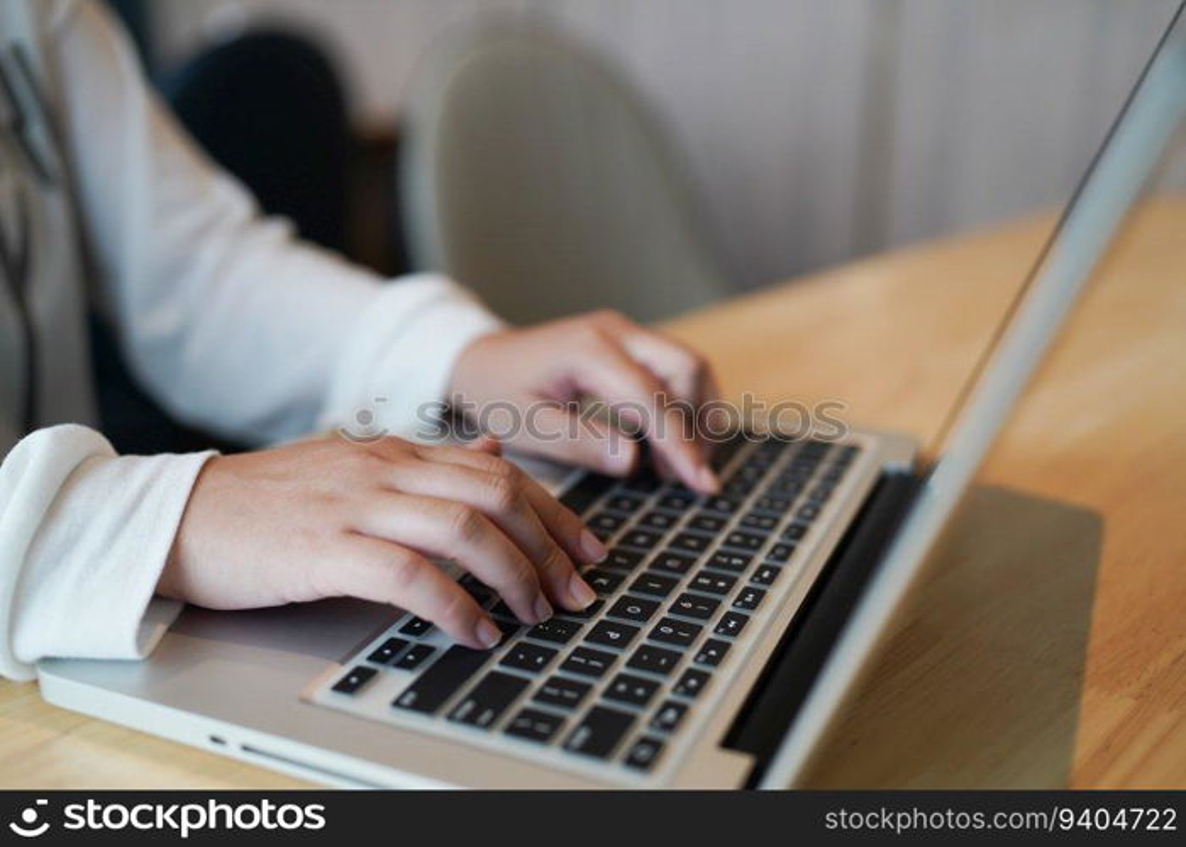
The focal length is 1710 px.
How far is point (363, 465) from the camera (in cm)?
71.1
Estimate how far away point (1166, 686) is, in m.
0.69
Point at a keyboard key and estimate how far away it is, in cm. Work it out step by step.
Pixel: (441, 680)
Endpoints: (397, 707), (485, 651)
Size in the image = √((485 − 397)² + (707 − 651)²) = 104 px
Physical size ≈ 3.8 cm
Depth = focal length × physical size / size in the image = 1710 × 3.8 / 104 = 62.5 cm
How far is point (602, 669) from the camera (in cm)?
62.6
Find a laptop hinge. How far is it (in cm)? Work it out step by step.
Pixel: (817, 624)
Endpoints: (746, 783), (905, 475)
Size in the image = √((905 − 746)² + (783 − 475)²) = 347 px
Physical size ≈ 13.6 cm
Depth = focal length × physical size / size in the image = 1710 × 13.6 / 347 = 67.0 cm
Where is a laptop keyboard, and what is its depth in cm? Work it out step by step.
Pixel: (629, 625)
Endpoints: (395, 722), (858, 448)
Size in the image = √((858 − 395)² + (722 − 448)²) = 538 px
Physical size ≈ 20.6 cm
Depth = focal length × physical size / size in the image = 1710 × 20.6 / 538 = 65.5 cm
